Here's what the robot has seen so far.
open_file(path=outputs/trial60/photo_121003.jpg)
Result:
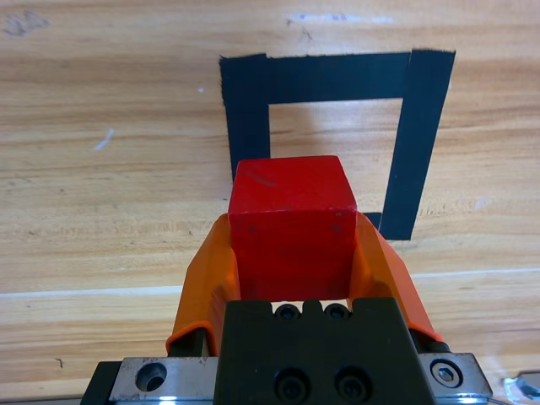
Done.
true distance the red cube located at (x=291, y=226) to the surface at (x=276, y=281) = 2.3cm
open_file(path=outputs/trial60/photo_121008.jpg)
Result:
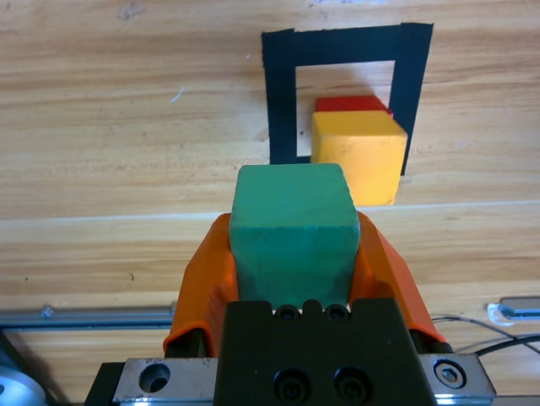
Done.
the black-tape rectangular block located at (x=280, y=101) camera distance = 22.2cm
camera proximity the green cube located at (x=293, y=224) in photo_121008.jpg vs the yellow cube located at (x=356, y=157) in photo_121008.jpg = The green cube
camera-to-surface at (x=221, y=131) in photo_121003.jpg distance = 15.8cm
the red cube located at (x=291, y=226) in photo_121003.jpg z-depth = 10.7cm
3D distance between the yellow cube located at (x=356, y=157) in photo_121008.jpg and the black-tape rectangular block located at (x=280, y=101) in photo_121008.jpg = 8.7cm
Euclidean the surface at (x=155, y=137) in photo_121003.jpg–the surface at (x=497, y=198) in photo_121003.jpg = 18.5cm
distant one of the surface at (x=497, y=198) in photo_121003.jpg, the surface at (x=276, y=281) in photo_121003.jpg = The surface at (x=497, y=198) in photo_121003.jpg
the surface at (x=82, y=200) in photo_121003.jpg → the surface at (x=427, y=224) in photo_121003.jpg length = 19.1cm
